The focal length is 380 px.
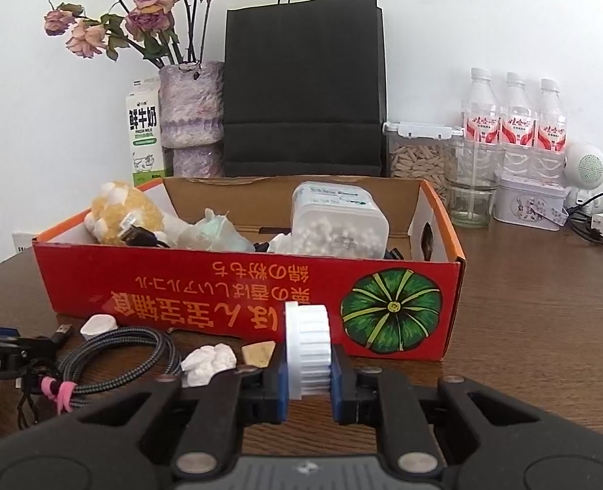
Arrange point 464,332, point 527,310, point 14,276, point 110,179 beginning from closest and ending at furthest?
point 464,332
point 527,310
point 14,276
point 110,179

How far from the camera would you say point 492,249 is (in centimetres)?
39.3

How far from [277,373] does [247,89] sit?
1.774 feet

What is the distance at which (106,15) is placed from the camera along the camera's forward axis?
0.520 metres

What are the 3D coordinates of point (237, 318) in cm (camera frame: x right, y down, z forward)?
(-4.1, 4.7, 23.6)

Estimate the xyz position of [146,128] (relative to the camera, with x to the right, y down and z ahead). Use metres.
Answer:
(-0.292, -0.221, 0.646)

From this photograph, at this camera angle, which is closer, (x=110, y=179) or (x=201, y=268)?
(x=201, y=268)

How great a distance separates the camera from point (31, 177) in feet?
3.036

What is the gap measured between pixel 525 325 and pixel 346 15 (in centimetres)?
46.3

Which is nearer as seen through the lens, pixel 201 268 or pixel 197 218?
pixel 201 268

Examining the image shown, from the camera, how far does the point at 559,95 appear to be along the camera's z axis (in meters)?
0.494

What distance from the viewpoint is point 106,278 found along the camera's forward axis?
0.248 metres

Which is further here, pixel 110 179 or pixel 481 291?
pixel 110 179

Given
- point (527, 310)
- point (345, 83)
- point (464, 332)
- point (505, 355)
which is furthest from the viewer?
point (345, 83)

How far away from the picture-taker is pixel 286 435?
0.174m

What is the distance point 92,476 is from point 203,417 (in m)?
0.027

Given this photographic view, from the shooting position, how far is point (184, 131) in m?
0.596

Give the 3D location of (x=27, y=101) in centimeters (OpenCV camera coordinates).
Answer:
(-81.3, -43.4, 83.6)

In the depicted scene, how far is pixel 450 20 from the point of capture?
1.680ft

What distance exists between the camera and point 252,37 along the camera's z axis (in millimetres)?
528

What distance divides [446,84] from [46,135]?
1002mm

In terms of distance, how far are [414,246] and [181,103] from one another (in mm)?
446

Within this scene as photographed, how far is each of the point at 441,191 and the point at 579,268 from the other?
239 millimetres
